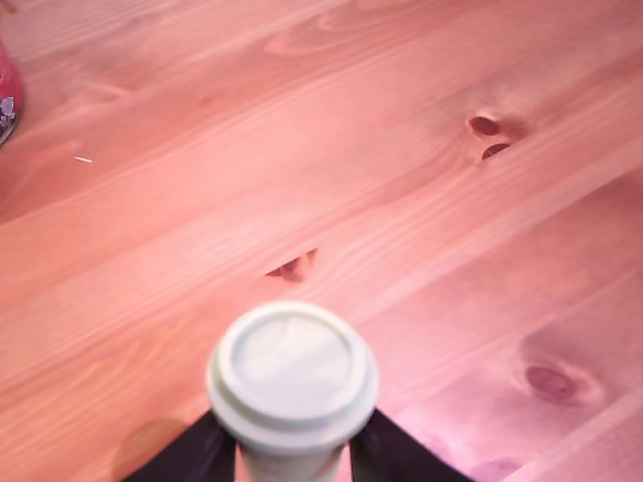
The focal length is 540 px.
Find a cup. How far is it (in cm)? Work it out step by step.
Pixel: (292, 383)
Edge pixels: (213, 351), (352, 437)
Apparent size = sqrt((352 - 213)**2 + (437 - 351)**2) = 163 px
Actual size ~ 3.0 cm
Distance from the camera = focal length * actual size / apparent size = 540 * 3.0 / 163 = 9.9 cm
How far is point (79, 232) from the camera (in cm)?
28.5
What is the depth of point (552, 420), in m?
0.249
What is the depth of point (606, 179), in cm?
29.8
